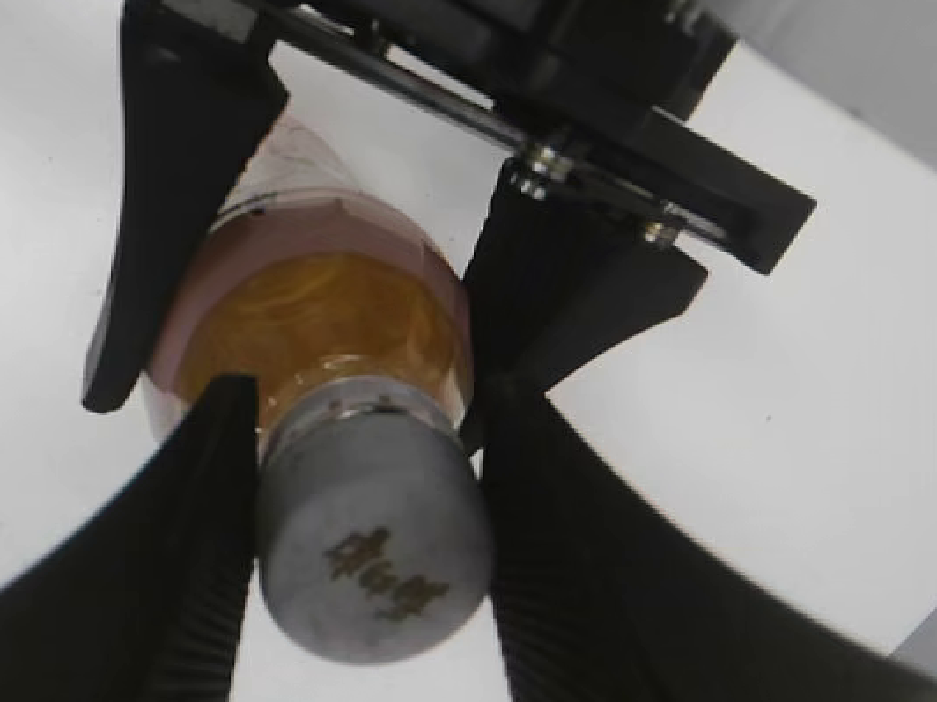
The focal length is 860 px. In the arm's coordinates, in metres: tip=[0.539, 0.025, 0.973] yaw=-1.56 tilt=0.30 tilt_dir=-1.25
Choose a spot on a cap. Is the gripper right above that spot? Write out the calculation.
Cap: at (376, 544)
Spot straight below the gripper: (374, 445)
Error right in the image ~ -0.005 m
Error up in the image ~ -0.001 m
Image right, in the arm's axes = (cos(yaw), sin(yaw)) = (cos(-1.56), sin(-1.56)) = (0.011, -1.000)
Image up, in the arm's axes = (-sin(yaw), cos(yaw)) = (1.000, 0.011)
Move = error right * image right + error up * image up = -0.005 * (0.011, -1.000) + (-0.001) * (1.000, 0.011) = (-0.001, 0.005) m
New position = tip + move = (0.539, 0.025) + (-0.001, 0.005) = (0.538, 0.030) m
Length of the move = sqrt((-0.001)**2 + 0.005**2) = 0.005 m
Lined up (within 0.02 m)? 0.005 < 0.02, so yes
